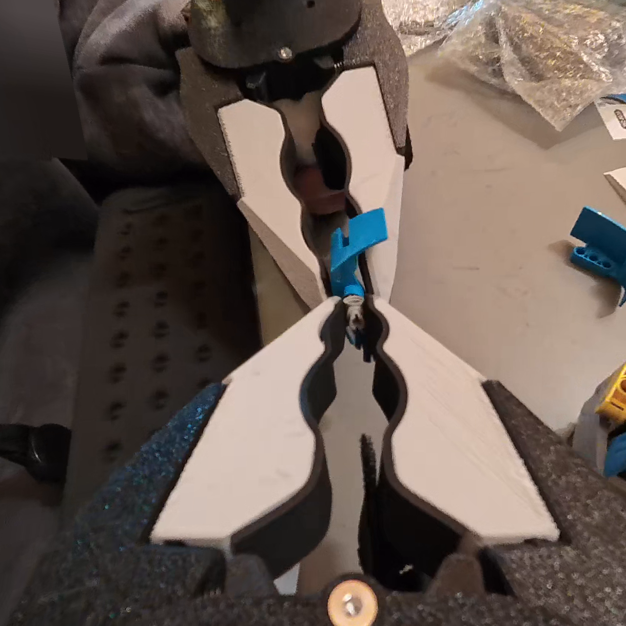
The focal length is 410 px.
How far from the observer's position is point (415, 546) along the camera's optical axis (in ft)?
0.221

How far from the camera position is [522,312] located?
0.739ft

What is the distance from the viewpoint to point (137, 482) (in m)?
0.074

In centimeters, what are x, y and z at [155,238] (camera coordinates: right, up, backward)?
(-9.9, 4.6, -28.3)

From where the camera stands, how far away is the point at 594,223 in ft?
0.728

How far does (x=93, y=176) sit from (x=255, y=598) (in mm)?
343

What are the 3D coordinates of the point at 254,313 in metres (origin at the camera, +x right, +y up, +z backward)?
(-0.034, -0.002, -0.256)

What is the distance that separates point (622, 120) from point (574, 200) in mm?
89

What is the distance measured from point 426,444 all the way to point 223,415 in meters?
0.042

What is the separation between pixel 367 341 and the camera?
13.2 centimetres

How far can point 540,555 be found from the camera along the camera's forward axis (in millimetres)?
55

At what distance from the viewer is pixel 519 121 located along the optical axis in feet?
1.005

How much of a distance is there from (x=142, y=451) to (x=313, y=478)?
3.4 cm

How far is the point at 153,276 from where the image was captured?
0.869 ft

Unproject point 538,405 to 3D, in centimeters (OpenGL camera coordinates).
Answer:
(11.5, -4.8, -19.6)

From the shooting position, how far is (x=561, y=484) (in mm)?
65
